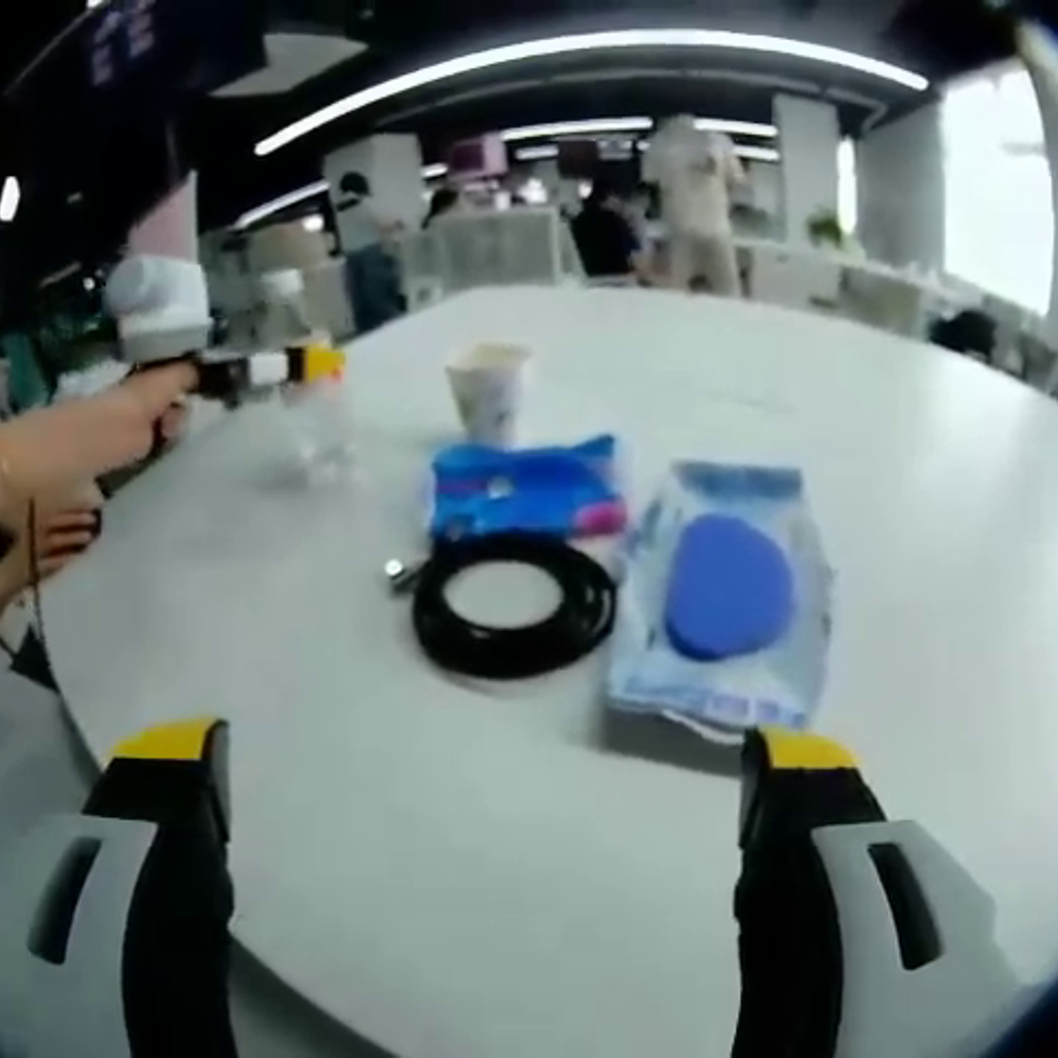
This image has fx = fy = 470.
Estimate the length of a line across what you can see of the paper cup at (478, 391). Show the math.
Physical span ~ 5.9 cm
Opposite edges: (450, 387), (522, 398)
Span in the image = sqrt((522 - 450)**2 + (398 - 387)**2) = 73 px
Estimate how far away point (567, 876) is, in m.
0.142
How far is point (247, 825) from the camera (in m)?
0.170
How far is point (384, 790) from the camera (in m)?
0.183
